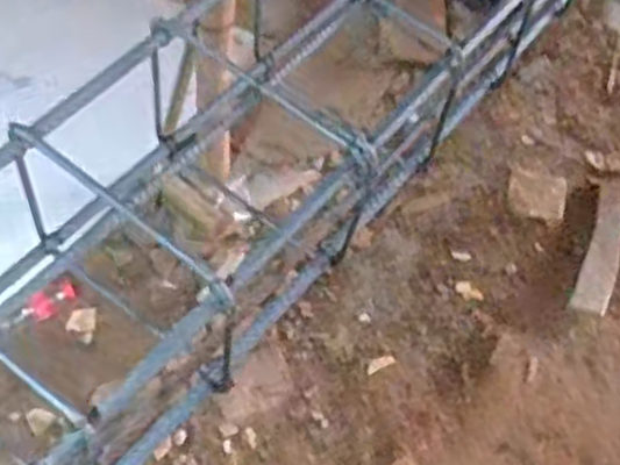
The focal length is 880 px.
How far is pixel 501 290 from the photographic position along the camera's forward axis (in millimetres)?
1694

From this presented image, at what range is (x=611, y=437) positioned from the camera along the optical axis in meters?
1.487

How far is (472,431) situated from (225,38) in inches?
31.27

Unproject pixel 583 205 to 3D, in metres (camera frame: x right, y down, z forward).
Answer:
(0.572, -0.057, 1.821)

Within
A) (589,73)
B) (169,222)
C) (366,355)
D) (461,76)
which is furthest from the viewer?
(589,73)

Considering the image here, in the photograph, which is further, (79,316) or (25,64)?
(25,64)

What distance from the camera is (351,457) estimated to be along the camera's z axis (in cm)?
147.0

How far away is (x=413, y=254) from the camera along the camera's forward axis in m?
1.736

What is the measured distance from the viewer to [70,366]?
1.626m

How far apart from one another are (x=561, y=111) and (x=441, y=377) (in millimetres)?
741

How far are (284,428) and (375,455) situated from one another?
16.0 centimetres

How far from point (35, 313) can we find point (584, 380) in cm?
99.7

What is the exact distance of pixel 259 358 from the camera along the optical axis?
62.04 inches

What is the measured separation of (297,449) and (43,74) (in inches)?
42.04

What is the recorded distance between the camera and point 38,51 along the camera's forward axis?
2.057 m

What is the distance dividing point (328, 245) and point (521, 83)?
24.93 inches

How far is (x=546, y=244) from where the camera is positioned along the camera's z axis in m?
1.752

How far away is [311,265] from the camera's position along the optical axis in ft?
5.637

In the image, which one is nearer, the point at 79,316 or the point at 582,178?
the point at 79,316

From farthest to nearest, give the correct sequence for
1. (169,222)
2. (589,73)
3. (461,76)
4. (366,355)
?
(589,73)
(169,222)
(366,355)
(461,76)

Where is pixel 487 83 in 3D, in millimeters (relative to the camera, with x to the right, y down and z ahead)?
(182, -153, 894)

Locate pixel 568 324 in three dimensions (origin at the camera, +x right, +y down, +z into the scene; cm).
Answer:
(48.9, 17.5, 164.8)
